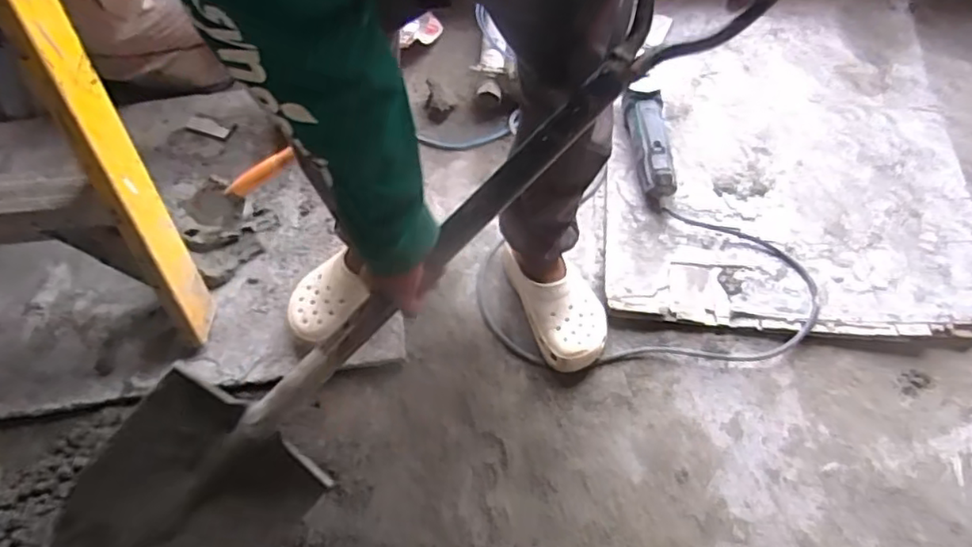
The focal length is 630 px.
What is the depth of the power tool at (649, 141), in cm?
112.6
